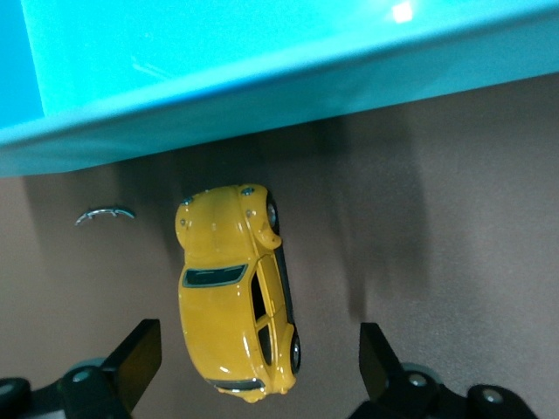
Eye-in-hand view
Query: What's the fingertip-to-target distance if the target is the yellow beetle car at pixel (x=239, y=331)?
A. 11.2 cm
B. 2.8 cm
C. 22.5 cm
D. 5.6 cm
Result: B. 2.8 cm
